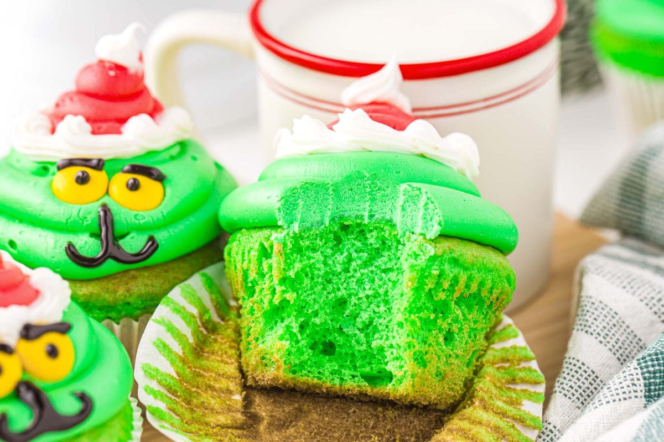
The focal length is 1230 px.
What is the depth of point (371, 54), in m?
0.336
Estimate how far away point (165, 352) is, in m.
0.297
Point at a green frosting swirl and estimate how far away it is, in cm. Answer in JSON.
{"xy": [371, 196], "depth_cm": 28.5}
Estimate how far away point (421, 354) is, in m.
0.285
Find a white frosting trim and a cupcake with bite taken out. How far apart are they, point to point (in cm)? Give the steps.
White frosting trim: at (378, 140), depth ≈ 29.1 cm
Cupcake with bite taken out: at (368, 256), depth ≈ 29.1 cm
Offset across the image ≈ 2.8 cm
Depth offset = 29.1 − 29.1 = 0.0 cm
Distance = √(offset across the image² + depth offset²) = √(2.8² + 0.0²) = 2.8 cm
